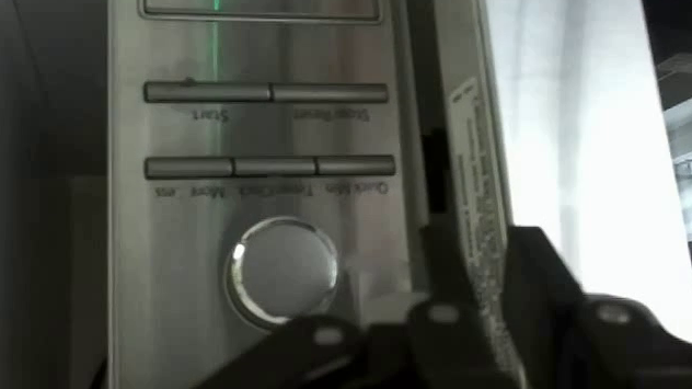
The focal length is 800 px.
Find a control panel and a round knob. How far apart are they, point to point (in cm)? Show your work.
Control panel: pixel (274, 45), depth ≈ 22.9 cm
Round knob: pixel (285, 269), depth ≈ 20.2 cm
Gap across the image ≈ 6.1 cm
Depth gap = 22.9 - 20.2 = 2.7 cm
Total distance = sqrt(gap across the image^2 + depth gap^2) = sqrt(6.1^2 + 2.7^2) = 6.7 cm
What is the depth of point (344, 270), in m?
0.22
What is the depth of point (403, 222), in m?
0.22
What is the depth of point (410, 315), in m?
0.13
